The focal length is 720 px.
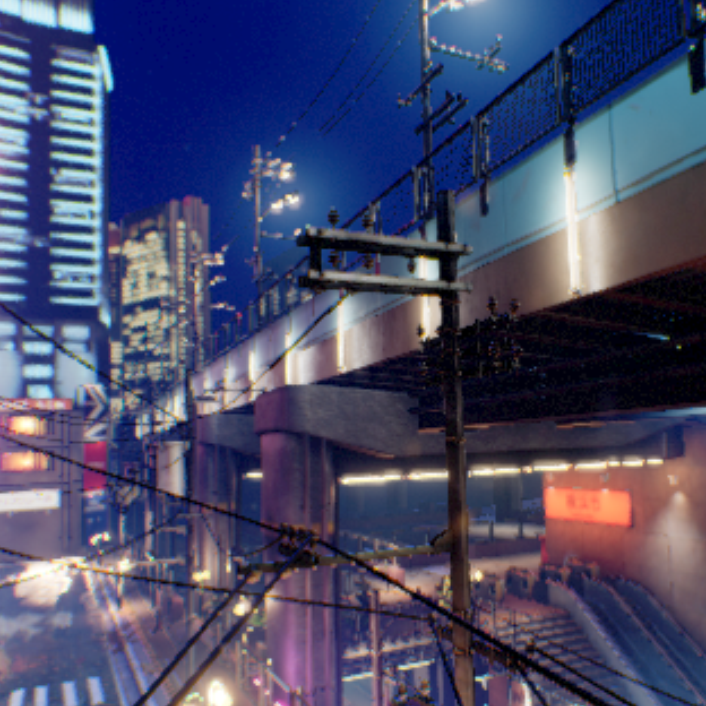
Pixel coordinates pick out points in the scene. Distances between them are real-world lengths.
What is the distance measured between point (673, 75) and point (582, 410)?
27.3 ft

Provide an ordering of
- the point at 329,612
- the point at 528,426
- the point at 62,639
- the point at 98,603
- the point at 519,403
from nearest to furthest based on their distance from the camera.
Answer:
the point at 519,403, the point at 329,612, the point at 528,426, the point at 62,639, the point at 98,603

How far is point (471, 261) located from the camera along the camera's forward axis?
13325 millimetres

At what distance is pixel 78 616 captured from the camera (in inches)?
1470

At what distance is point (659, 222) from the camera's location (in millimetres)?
8849

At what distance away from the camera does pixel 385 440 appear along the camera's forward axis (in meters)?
22.7

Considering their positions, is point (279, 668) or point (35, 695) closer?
point (279, 668)

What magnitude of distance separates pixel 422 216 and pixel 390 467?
11.4m

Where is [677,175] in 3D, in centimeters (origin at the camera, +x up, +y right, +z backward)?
(221, 407, -858)

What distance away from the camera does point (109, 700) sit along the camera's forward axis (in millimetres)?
23661

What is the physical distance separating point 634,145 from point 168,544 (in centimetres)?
5141

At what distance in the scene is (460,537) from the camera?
7492mm

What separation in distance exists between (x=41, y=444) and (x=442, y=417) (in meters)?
51.1

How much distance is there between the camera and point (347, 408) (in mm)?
22460

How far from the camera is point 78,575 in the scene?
168 feet

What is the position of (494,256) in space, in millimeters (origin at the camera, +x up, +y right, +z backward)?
(1680, 2569, -12621)

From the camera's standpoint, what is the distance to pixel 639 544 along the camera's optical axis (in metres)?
31.1

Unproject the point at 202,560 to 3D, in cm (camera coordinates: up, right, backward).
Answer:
(-986, -678, -3534)

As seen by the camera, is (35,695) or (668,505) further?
(668,505)

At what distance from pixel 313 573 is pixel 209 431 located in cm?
1430

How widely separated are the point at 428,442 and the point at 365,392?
2676 millimetres

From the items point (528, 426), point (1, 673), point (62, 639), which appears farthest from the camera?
point (62, 639)

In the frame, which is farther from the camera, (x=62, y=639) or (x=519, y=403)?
(x=62, y=639)
